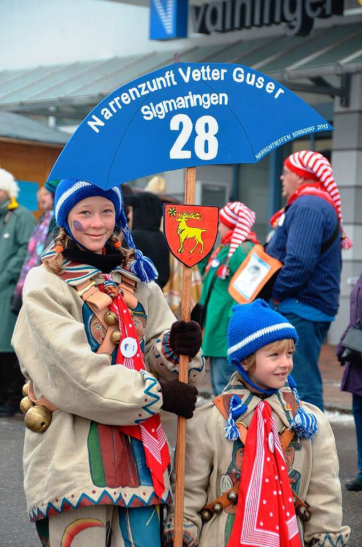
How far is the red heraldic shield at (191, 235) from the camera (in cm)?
528.5
